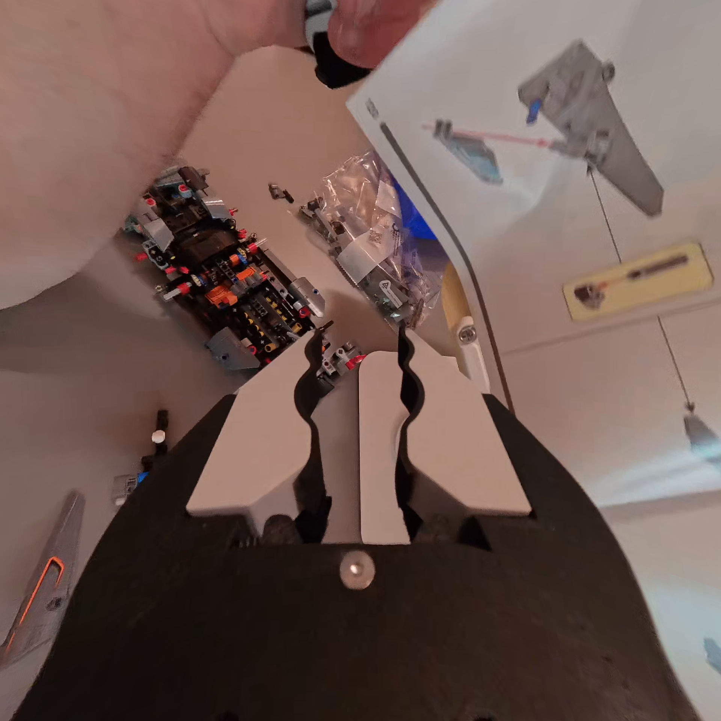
1. Can you measure point (621, 33) to point (104, 69) (millimeters)? Leave out the unit.
210
2. Quick one: how much further out is point (64, 231) than point (621, 33) (millimeters)? Leave out the unit.
45
3. I need the actual distance from point (1, 149) to point (423, 101), not the on-screen one. Give it in millimeters. Leave out the unit.
188
4. i need the depth for point (122, 122)
Give it in millimeters. Leave out the unit.
139
5. What's the 3D distance point (289, 383) to point (122, 122) (millimeters)? Leave out the unit.
151
6. How far is point (289, 383) from me, looking through this camera (millimeters)? Leave out the unit.
97
